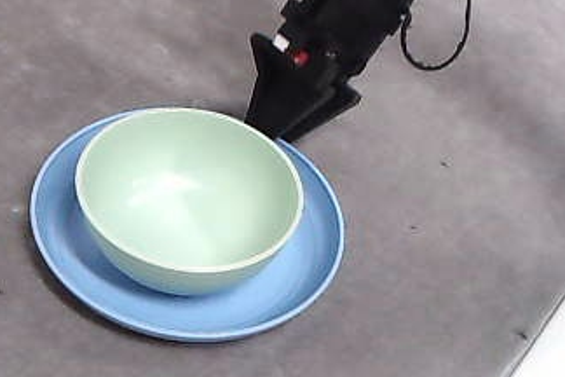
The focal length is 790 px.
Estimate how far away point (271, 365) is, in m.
0.470
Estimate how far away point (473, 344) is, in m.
0.506
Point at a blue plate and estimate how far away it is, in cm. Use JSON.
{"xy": [274, 295], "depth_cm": 49.1}
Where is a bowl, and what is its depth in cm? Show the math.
Position in the image: (189, 196)
Edge pixels: (113, 122), (260, 269)
Apparent span = √((260 - 113)² + (269 - 122)²) = 208 px
True span ≈ 13.3 cm
Depth = focal length · true span / apparent span = 790 · 13.3 / 208 = 50.5 cm
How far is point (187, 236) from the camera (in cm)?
51.2
